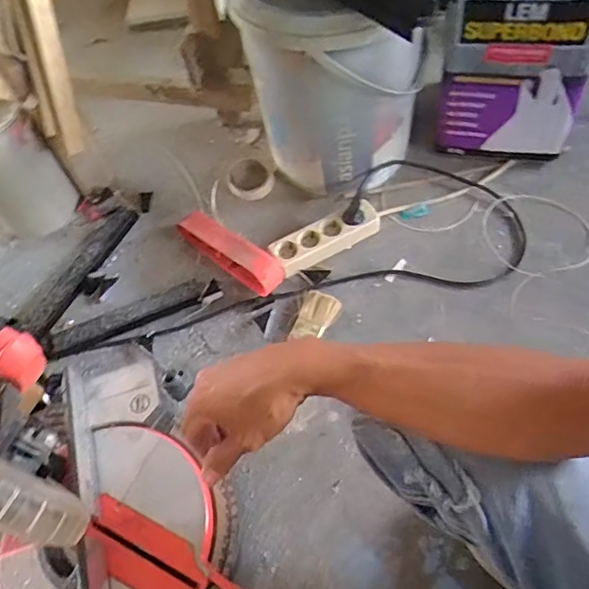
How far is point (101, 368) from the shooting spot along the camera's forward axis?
34.77 inches

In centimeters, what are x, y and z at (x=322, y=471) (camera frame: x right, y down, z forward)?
(4.0, 24.9, 76.3)

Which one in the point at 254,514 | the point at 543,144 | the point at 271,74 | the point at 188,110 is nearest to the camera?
the point at 254,514

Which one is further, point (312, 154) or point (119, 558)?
point (312, 154)

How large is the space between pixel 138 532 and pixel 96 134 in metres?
0.75

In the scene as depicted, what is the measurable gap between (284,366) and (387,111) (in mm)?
588

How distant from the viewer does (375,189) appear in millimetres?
992

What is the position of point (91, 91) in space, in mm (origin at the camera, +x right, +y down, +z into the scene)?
(-398, -398, 1061)

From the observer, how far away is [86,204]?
1.07m

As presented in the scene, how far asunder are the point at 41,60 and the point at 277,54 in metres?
0.36

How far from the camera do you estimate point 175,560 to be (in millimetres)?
657

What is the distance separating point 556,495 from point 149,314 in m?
0.66

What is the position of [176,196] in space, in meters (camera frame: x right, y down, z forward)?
(-0.231, -0.191, 1.055)

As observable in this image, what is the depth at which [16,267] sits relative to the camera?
1020 millimetres

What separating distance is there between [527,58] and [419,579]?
2.404 feet

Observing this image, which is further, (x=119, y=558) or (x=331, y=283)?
(x=331, y=283)

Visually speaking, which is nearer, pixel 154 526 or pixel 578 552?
pixel 578 552

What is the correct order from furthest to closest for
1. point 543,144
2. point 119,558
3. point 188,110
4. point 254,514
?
point 188,110 > point 543,144 > point 254,514 > point 119,558

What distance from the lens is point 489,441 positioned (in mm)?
409

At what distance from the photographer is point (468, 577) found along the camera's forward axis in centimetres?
66.4

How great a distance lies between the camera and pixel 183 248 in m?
1.00

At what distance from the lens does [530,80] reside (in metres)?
0.81

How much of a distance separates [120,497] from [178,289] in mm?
360
